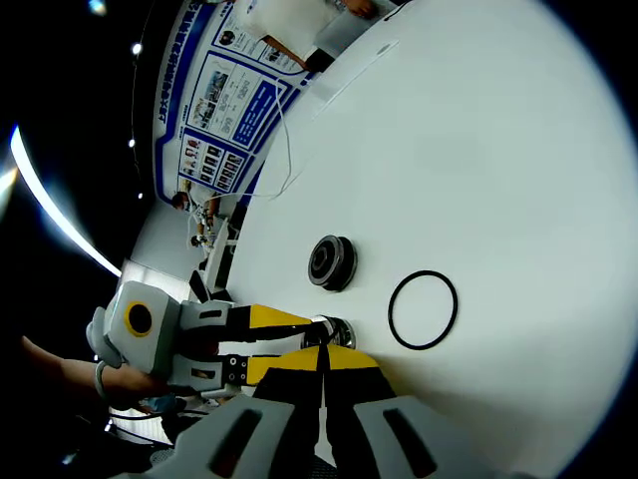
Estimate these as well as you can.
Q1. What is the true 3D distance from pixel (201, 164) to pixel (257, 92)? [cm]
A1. Approximately 156.7 cm.

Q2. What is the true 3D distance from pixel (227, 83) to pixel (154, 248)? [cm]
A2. Approximately 326.4 cm.

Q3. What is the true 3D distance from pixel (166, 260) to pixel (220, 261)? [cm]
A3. Approximately 230.8 cm.

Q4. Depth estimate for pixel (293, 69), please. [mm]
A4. Approximately 1576 mm.

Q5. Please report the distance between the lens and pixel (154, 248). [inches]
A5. Approximately 123.4 in.

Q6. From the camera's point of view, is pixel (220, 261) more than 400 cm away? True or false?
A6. False.

